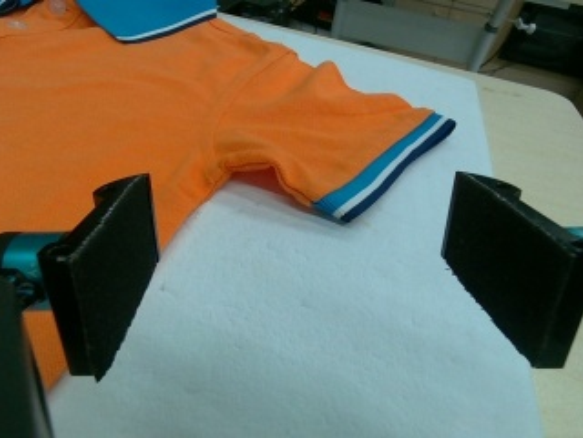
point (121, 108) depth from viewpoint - 22.9 centimetres.
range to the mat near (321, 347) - 14.1 centimetres.
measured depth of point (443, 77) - 36.9 centimetres.
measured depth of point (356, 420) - 12.4 centimetres.
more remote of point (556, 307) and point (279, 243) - Point (279, 243).
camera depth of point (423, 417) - 12.9 centimetres.
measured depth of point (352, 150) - 23.0 centimetres.
